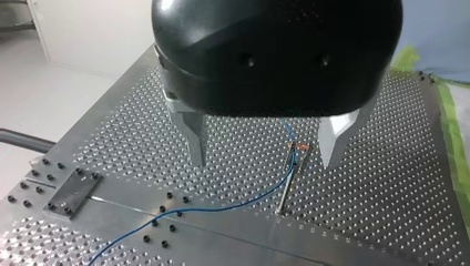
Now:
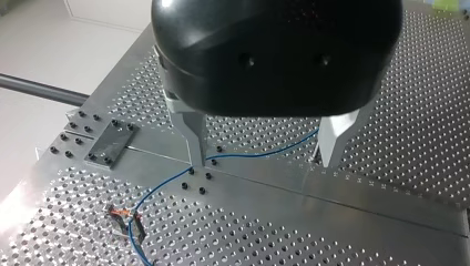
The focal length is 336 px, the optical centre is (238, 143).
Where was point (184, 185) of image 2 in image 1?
[146, 238]
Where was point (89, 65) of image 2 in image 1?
[62, 110]
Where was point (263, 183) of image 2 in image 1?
[228, 236]
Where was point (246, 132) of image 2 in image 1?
[214, 182]
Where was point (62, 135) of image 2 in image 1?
[22, 183]
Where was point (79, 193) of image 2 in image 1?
[34, 245]
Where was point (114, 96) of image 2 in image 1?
[81, 145]
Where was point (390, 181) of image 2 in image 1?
[354, 235]
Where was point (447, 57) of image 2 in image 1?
[406, 114]
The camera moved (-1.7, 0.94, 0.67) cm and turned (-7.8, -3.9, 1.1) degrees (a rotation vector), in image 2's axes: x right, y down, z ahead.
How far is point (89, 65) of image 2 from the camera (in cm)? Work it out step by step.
Same point in image 1: (62, 110)
Lens distortion: small
With the camera's turn undone = (62, 110) rotated by (7.8, 3.9, -1.1) degrees = (86, 68)
Shift in x = 86 - 89 = -3 px, too small to triangulate
Depth by eye ≈ 179.9 cm
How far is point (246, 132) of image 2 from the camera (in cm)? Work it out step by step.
Same point in image 1: (214, 182)
Lens distortion: small
With the camera's turn undone = (214, 182) rotated by (7.8, 3.9, -1.1) degrees = (237, 136)
Shift in x = 237 - 246 = -9 px, too small to triangulate
Depth by eye ≈ 63.1 cm
